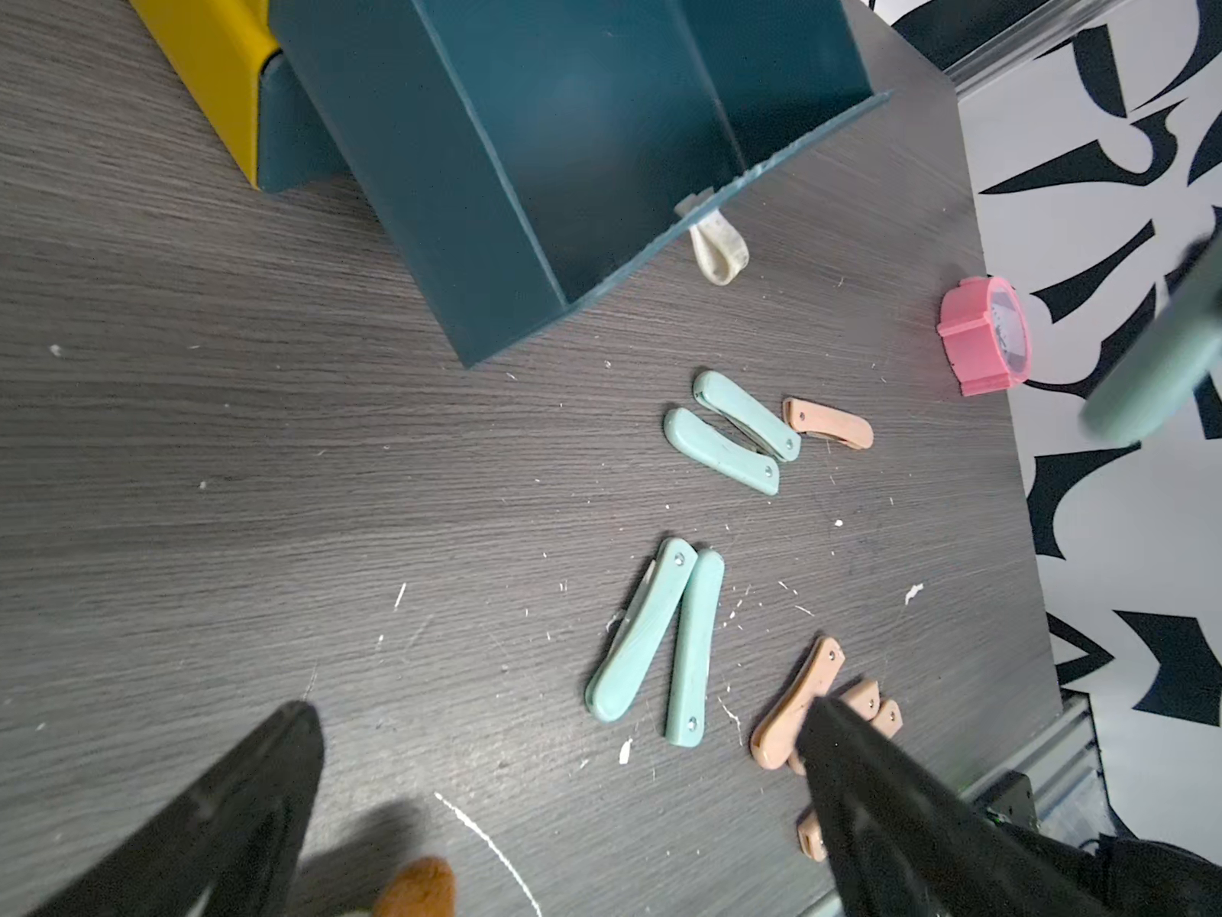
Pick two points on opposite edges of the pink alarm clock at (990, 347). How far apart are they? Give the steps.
Actual size ≈ 10.9 cm
Edges: (963, 281), (1007, 387)
Size in pixels = √((1007 - 963)² + (387 - 281)²) = 115 px
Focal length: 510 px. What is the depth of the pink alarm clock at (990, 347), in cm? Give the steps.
Depth = focal length × actual size / size in pixels = 510 × 10.9 / 115 = 48.3 cm
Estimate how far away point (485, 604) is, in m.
0.23
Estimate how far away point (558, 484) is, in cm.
25.8
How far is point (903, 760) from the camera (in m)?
0.08
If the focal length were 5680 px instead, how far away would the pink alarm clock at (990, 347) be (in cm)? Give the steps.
Depth = focal length × actual size / size in pixels = 5680 × 10.9 / 115 = 538.4 cm
